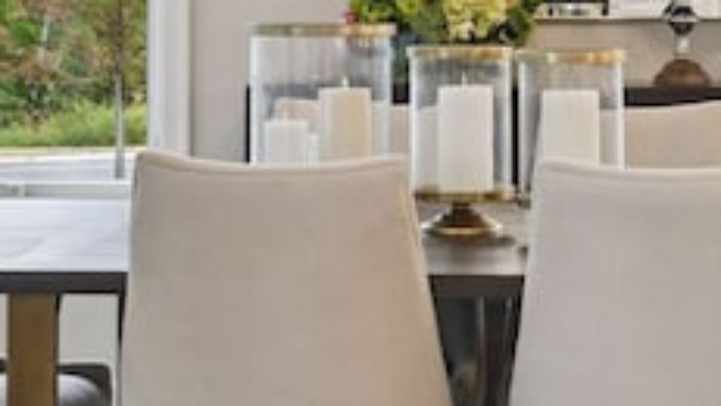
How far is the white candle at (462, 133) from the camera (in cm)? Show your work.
Edge pixels: (465, 84), (465, 194)
Real size ≈ 17.9 cm
Apparent size = 194 − 84 = 110 px
Focal length ≈ 1870 px
Distance from the camera = focal length × real size ÷ apparent size = 1870 × 17.9 ÷ 110 = 304.3 cm
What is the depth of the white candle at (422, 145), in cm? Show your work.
Edge pixels: (420, 108), (424, 196)
Real size ≈ 14.5 cm
Apparent size = √((424 − 420)² + (196 − 108)²) = 88 px
Distance from the camera = focal length × real size ÷ apparent size = 1870 × 14.5 ÷ 88 = 308.1 cm
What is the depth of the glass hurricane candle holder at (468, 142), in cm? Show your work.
Edge pixels: (461, 44), (461, 241)
Real size ≈ 32.3 cm
Apparent size = 241 − 44 = 197 px
Distance from the camera = focal length × real size ÷ apparent size = 1870 × 32.3 ÷ 197 = 306.6 cm
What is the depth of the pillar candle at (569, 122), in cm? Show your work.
Edge pixels: (570, 89), (570, 161)
Real size ≈ 12.0 cm
Apparent size = 161 − 89 = 72 px
Distance from the camera = focal length × real size ÷ apparent size = 1870 × 12.0 ÷ 72 = 311.7 cm
